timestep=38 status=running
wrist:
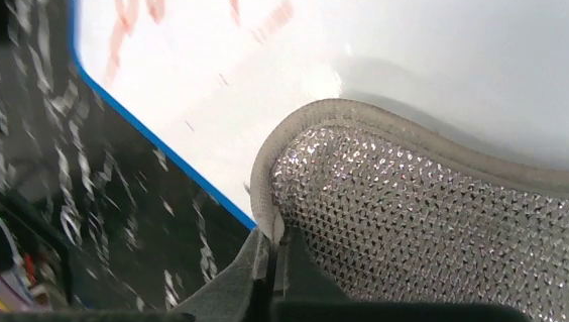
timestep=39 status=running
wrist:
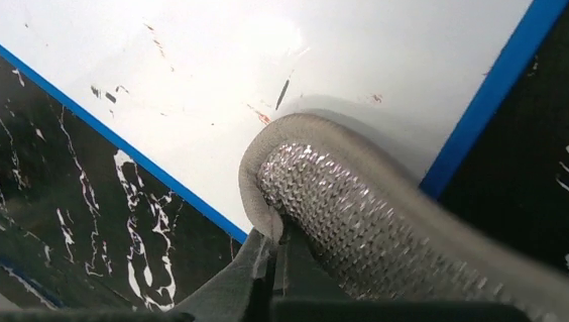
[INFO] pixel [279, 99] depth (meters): 0.14
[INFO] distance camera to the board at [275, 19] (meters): 0.13
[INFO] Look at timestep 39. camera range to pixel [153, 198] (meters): 0.20
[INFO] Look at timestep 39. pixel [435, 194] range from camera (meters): 0.12
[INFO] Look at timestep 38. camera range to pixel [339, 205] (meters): 0.13
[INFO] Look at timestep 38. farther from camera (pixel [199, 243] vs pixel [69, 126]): pixel [69, 126]
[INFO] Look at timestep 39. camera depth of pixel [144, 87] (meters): 0.17
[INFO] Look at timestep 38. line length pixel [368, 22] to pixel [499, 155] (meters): 0.06
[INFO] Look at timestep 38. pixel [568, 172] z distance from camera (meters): 0.12
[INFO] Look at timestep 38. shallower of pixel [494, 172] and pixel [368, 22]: pixel [494, 172]
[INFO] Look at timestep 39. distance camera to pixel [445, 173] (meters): 0.11
